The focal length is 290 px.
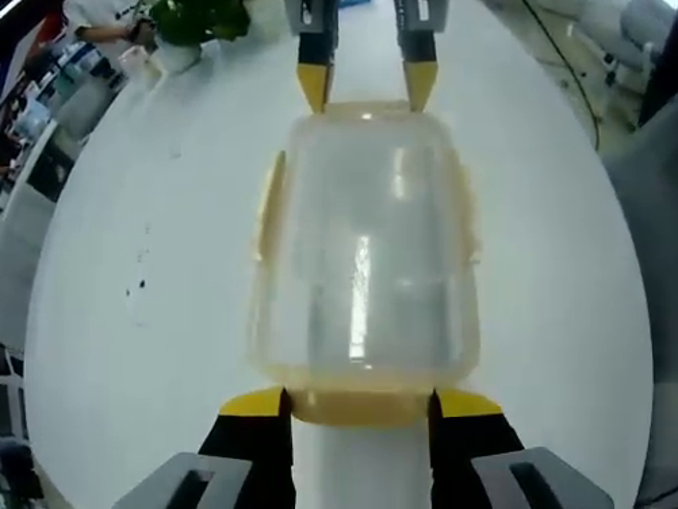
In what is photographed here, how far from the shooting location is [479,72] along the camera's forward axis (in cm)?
32.1

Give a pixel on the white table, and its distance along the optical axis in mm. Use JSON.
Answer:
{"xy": [131, 363], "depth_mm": 268}

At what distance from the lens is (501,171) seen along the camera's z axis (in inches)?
10.09

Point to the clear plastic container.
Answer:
[363, 256]

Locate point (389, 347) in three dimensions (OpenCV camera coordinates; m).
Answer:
(0.035, 0.065, 0.192)

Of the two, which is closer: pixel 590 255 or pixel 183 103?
pixel 590 255

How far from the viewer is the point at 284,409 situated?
0.310 feet

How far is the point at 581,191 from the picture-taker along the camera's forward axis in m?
0.226

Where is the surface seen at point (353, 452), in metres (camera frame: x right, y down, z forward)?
(0.009, 0.161, 0.193)

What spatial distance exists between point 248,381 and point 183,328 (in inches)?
3.86

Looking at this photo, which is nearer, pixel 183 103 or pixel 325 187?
pixel 325 187

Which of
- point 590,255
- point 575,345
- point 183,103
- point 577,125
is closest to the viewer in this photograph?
point 575,345

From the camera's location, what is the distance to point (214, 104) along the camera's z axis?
16.46 inches

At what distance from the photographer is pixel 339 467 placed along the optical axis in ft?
0.623

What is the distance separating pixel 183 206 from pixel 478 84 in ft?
1.415

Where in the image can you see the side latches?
[269,209]

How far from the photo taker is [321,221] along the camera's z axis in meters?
0.218

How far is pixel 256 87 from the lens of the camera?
1.332 ft

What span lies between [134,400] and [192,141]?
14.95 inches

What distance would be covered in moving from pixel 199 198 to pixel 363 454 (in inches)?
13.20
